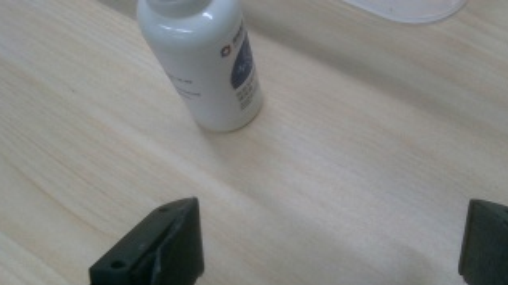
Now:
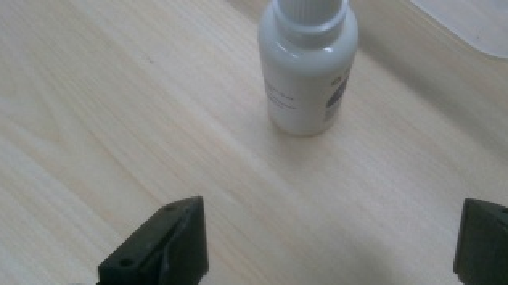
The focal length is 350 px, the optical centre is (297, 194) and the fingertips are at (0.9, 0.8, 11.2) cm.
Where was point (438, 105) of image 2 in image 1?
[362, 78]
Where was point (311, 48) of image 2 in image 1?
[186, 17]
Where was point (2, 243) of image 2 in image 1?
out of view
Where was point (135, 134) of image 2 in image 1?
[60, 160]
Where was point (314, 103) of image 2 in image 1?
[217, 84]
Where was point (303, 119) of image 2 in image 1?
[216, 108]
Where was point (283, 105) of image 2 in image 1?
[189, 94]
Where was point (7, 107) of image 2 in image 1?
out of view
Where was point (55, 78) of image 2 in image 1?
out of view
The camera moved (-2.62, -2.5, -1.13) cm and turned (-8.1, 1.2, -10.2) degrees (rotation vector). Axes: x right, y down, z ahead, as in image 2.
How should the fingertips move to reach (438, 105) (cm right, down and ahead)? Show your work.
Match in image 1: (362, 78)
Lens distortion: small
Corrected for the turn = (362, 78) rotated by (8.1, -1.2, 10.2) degrees = (383, 35)
Shift in y = 35 − 105 = -70 px
Pixels from centre = 35 − 194 = -159 px
Depth = (focal length × move down − pixels from centre × move ahead) ÷ shift = (350 × (-2.5) − (-159) × (-1.13)) ÷ (-70) = (-875 − 179.67) ÷ (-70) = -1054.67 ÷ (-70) = 15.1 cm
Right of the camera = (x − centre x) × depth ÷ focal length = (438 − 297) × 15.1 ÷ 350 = 6.1 cm
Down from the camera = (y − centre y) × depth ÷ focal length = (105 − 194) × 15.1 ÷ 350 = -3.8 cm
From the fingertips = (right, down, depth) − fingertips = (6.1, -3.8, 15.1) − (0.9, 0.8, 11.2) = (5.2, -4.6, 3.9) cm
Is that point where the fingertips would close? no
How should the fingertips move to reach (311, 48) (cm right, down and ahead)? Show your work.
Match in image 1: (186, 17)
Lens distortion: small
Corrected for the turn = (186, 17) rotated by (8.1, -1.2, 10.2) degrees = (208, -72)
Shift in y = -72 − 48 = -120 px
Pixels from centre = -72 − 194 = -266 px
Depth = (focal length × move down − pixels from centre × move ahead) ÷ shift = (350 × (-2.5) − (-266) × (-1.13)) ÷ (-120) = (-875 − 300.58) ÷ (-120) = -1175.58 ÷ (-120) = 9.8 cm
Right of the camera = (x − centre x) × depth ÷ focal length = (311 − 297) × 9.8 ÷ 350 = 0.4 cm
Down from the camera = (y − centre y) × depth ÷ focal length = (48 − 194) × 9.8 ÷ 350 = -4.1 cm
From the fingertips = (right, down, depth) − fingertips = (0.4, -4.1, 9.8) − (0.9, 0.8, 11.2) = (-0.5, -4.9, -1.4) cm
Is that point where the fingertips would close? no
